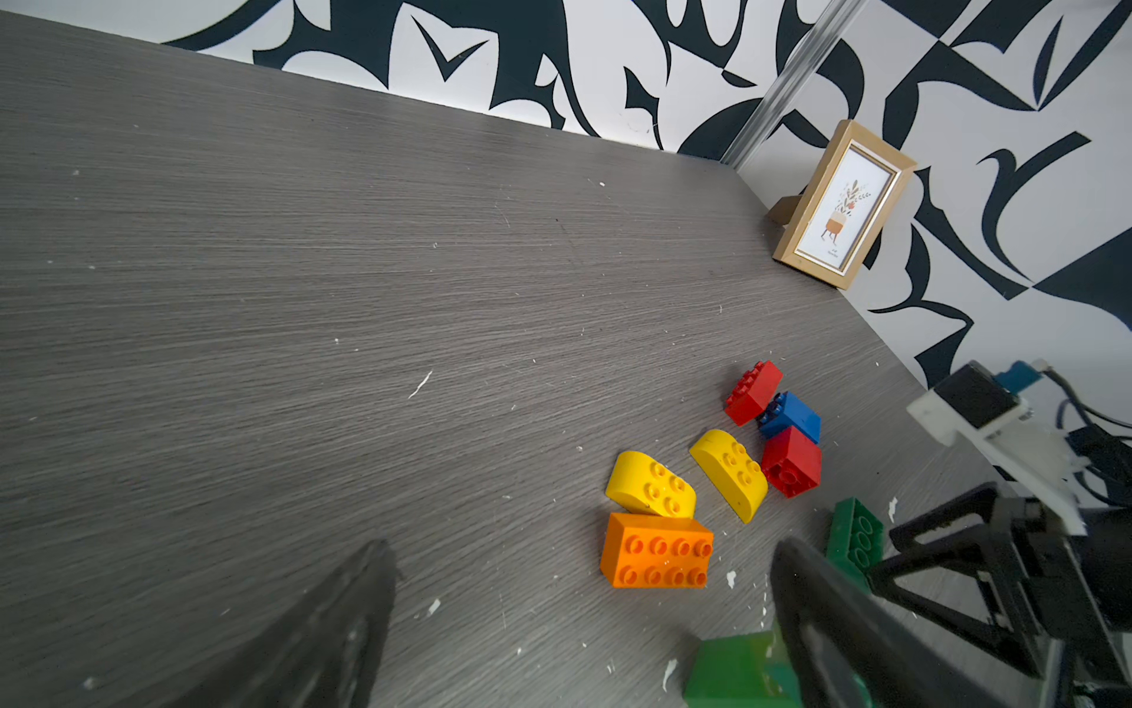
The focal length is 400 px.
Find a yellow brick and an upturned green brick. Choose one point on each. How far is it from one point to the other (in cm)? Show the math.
Yellow brick: at (650, 487), depth ≈ 25.5 cm
Upturned green brick: at (854, 541), depth ≈ 31.1 cm
Offset across the image ≈ 18.0 cm
Depth offset = 31.1 − 25.5 = 5.6 cm
Distance = √(offset across the image² + depth offset²) = √(18.0² + 5.6²) = 18.9 cm
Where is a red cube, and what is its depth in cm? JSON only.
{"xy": [791, 460], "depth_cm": 31.5}
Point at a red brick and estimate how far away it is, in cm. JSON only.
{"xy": [753, 393], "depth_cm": 34.2}
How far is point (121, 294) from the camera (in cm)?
21.1
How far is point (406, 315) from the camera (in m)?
0.278
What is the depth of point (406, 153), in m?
0.382
